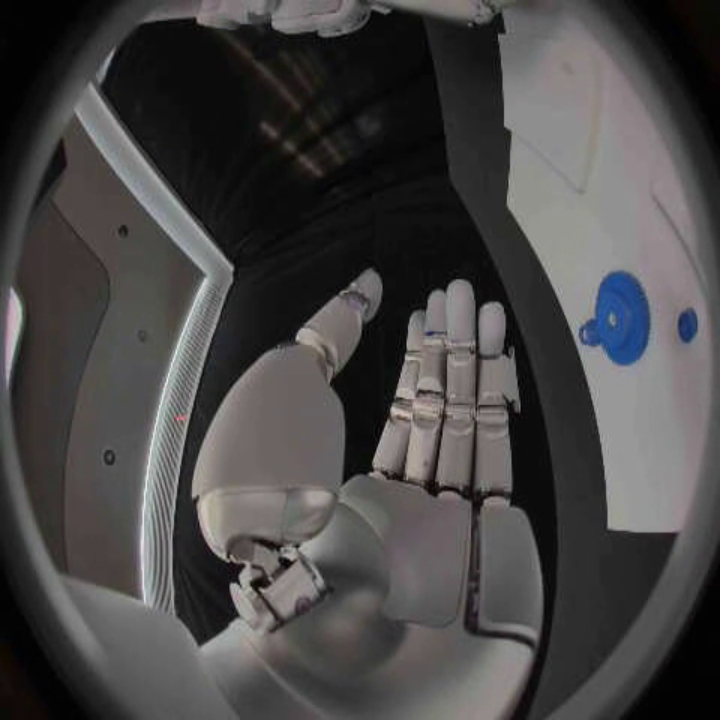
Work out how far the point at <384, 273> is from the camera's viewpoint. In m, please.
0.868 meters
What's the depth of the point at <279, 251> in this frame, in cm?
132.0 centimeters
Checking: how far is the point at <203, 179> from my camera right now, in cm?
84.3 centimeters
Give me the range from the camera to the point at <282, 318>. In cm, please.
108.4 centimeters
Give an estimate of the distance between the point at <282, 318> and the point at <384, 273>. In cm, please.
59.6 centimeters
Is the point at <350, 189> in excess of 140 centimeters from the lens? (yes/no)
No
